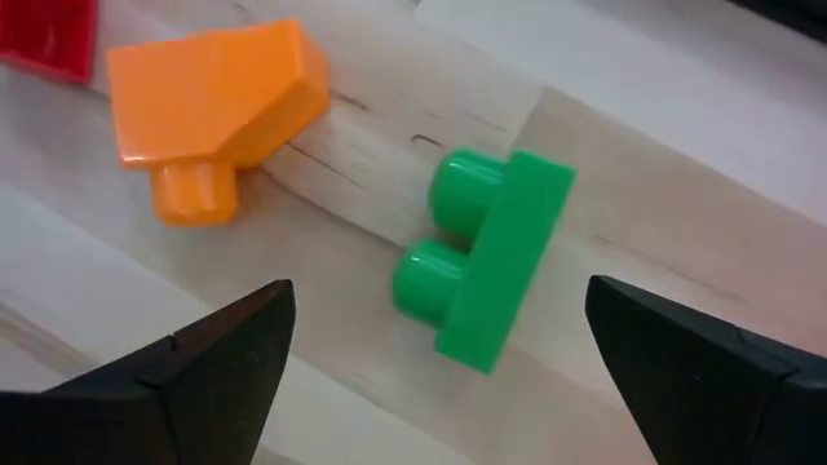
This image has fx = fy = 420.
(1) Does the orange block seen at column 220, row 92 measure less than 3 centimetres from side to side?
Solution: no
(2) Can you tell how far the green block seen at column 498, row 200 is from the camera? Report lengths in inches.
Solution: Its depth is about 4.9 inches.
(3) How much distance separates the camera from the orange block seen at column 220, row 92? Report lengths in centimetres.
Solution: Around 12.9 centimetres.
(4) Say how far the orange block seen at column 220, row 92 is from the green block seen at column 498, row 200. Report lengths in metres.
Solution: Roughly 0.091 metres in a straight line.
